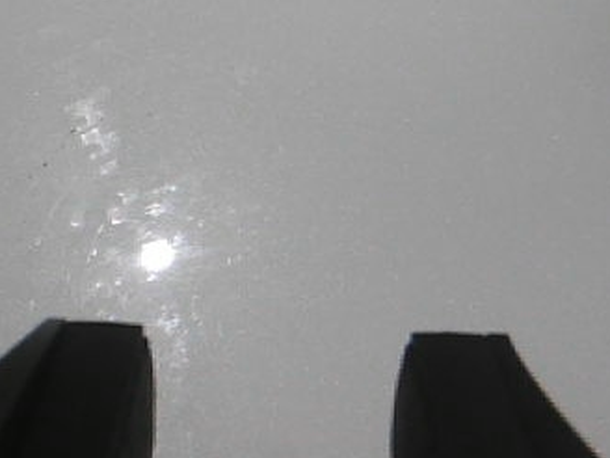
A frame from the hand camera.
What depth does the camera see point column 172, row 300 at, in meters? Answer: 0.318 m.
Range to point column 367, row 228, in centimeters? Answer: 33.6 cm.
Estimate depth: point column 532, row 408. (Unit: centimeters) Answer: 10.0 cm.
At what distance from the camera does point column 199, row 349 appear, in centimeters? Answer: 30.9 cm.
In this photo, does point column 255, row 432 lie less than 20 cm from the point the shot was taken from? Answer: No.
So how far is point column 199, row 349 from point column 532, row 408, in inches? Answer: 8.6 in.
